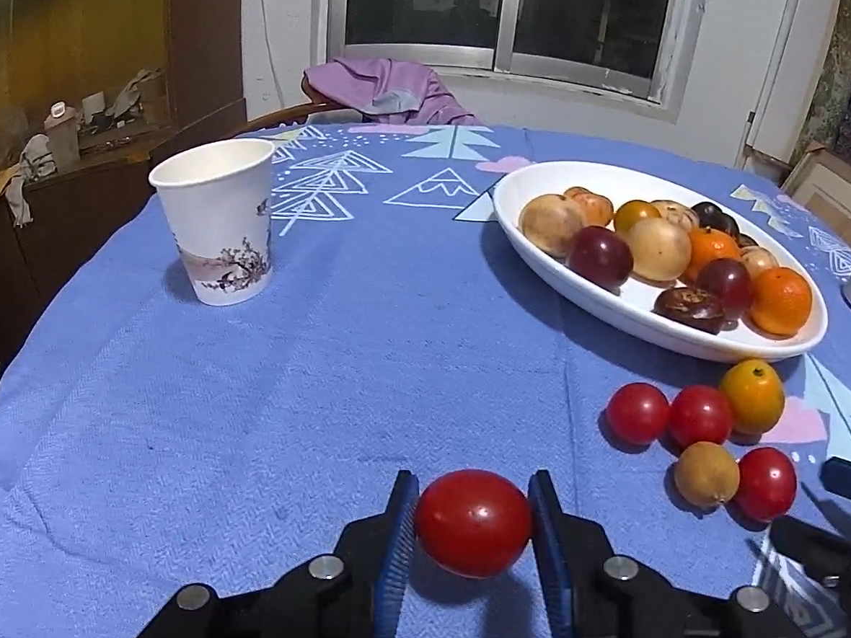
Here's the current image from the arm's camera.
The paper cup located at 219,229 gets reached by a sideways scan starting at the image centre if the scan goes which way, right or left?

left

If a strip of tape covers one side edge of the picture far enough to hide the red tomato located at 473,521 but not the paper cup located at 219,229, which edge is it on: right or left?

right

